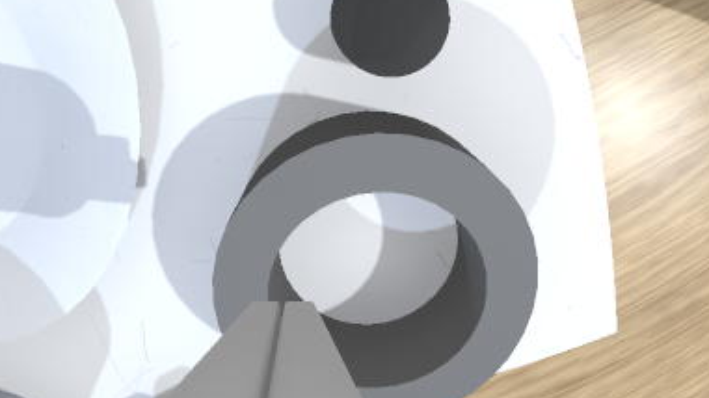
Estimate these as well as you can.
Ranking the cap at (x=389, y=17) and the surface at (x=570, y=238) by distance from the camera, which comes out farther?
surface at (x=570, y=238)
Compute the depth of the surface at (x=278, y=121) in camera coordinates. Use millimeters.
218
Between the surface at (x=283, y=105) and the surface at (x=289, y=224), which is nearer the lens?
surface at (x=289, y=224)
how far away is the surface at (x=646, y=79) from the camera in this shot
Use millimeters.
220
